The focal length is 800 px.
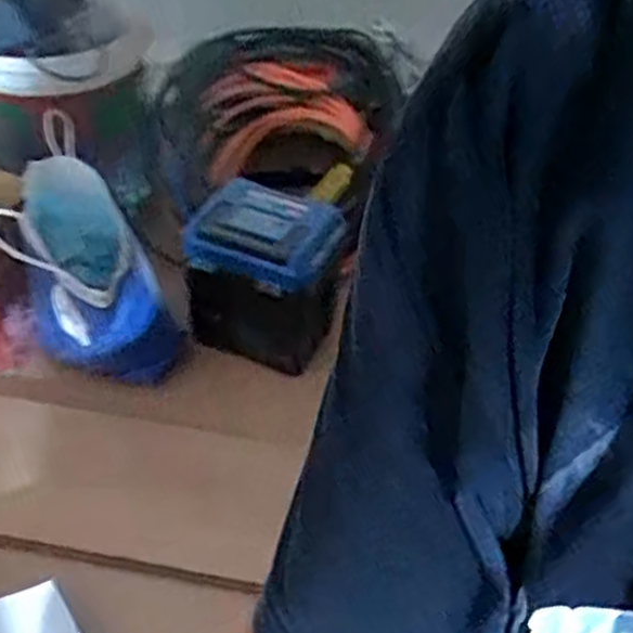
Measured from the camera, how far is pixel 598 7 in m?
0.22

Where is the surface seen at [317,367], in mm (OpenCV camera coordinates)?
(0, 76, 1167)

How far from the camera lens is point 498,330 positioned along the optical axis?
0.23 m

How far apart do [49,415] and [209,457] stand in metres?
0.23

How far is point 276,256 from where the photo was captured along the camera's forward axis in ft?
3.43

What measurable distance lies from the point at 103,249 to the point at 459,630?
0.81 m

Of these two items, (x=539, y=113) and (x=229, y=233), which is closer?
(x=539, y=113)

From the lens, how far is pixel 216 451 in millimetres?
1022

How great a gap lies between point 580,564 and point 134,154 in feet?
4.02

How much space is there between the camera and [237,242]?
106.2cm

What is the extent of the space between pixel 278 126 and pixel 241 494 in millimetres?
694

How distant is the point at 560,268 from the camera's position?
22.0cm

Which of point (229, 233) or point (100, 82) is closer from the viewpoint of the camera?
point (229, 233)

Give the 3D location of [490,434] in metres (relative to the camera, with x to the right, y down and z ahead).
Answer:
(0.052, 0.035, 0.241)

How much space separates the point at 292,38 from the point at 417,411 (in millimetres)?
1392

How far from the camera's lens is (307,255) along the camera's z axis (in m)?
1.05

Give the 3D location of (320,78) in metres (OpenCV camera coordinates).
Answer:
(0.006, -0.450, 1.519)

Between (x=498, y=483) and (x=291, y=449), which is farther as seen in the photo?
(x=291, y=449)

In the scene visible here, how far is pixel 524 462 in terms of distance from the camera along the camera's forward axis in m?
0.24

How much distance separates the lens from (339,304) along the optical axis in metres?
1.21

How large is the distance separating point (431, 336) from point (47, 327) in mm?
981

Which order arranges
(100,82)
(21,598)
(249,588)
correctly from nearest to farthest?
(21,598), (249,588), (100,82)

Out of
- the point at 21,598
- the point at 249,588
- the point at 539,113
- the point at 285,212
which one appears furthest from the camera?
the point at 285,212
